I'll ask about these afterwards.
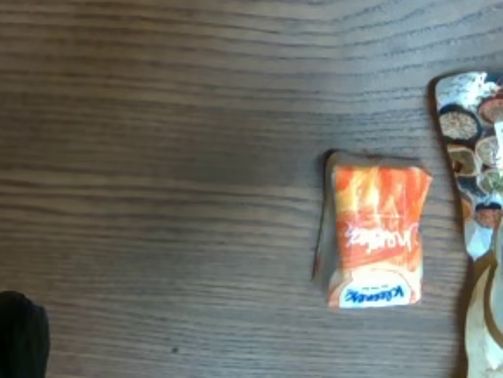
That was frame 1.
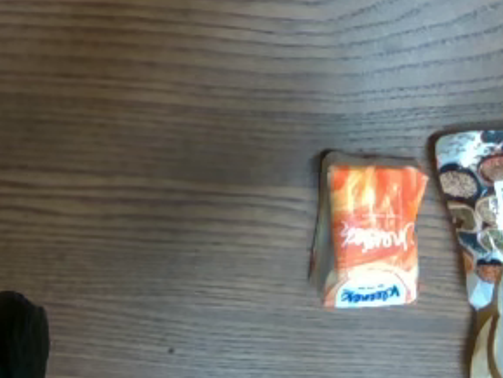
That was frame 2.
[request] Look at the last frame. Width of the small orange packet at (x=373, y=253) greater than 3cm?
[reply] Yes
